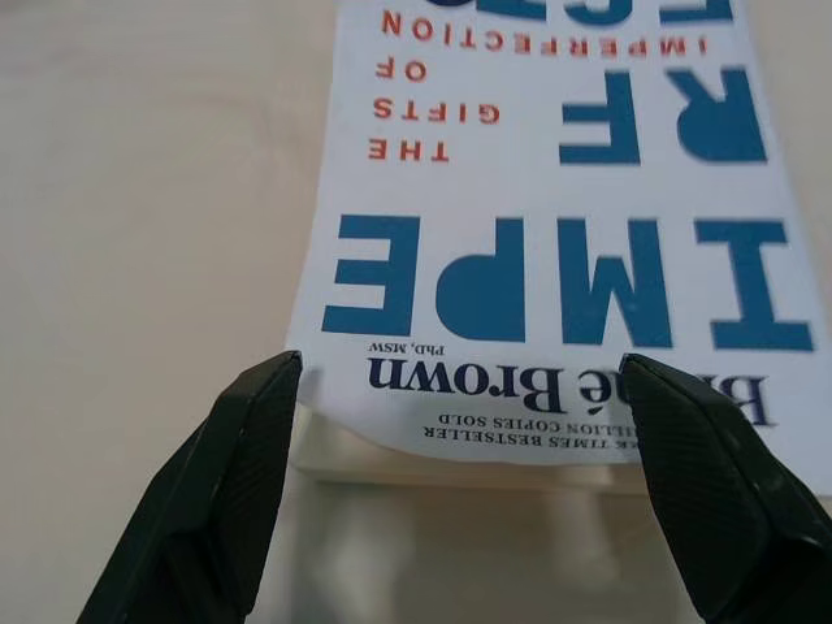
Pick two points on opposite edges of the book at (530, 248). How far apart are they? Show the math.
Real size ≈ 13.4 cm
Edge pixels: (310, 248), (804, 248)
Size in pixels = 804 - 310 = 494 px
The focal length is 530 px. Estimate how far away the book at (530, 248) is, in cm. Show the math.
Distance = focal length * real size / size in pixels = 530 * 13.4 / 494 = 14.4 cm
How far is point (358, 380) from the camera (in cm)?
13.5
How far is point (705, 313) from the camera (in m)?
0.13
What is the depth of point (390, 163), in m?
0.16
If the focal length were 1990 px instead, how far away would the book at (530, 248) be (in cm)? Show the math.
Distance = focal length * real size / size in pixels = 1990 * 13.4 / 494 = 54.0 cm
